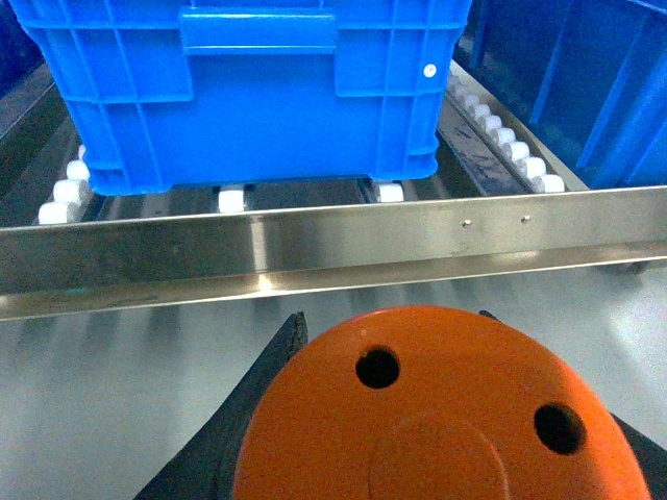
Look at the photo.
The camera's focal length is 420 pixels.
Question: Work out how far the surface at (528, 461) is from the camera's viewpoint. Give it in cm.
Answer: 6.2 cm

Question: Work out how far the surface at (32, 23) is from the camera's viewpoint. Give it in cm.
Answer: 26.4 cm

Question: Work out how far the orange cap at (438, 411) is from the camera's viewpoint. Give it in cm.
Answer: 6.8 cm

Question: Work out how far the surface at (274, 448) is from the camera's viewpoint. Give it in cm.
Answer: 6.6 cm

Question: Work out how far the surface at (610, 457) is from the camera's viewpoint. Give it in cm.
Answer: 6.3 cm

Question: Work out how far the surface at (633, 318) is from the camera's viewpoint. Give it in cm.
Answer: 73.6 cm

